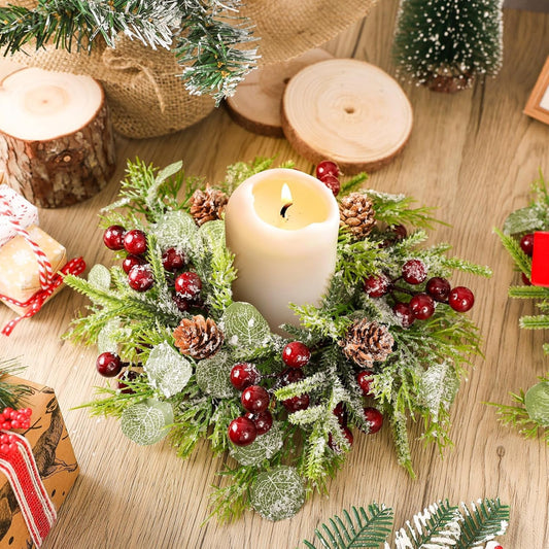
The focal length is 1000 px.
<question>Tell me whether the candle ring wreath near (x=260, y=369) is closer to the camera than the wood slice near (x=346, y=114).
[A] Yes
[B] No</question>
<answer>[A] Yes</answer>
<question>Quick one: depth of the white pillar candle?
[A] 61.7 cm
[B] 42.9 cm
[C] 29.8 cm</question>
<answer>[A] 61.7 cm</answer>
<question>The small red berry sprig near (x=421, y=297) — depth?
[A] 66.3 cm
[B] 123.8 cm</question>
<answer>[A] 66.3 cm</answer>
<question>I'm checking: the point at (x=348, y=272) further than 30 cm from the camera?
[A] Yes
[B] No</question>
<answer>[A] Yes</answer>
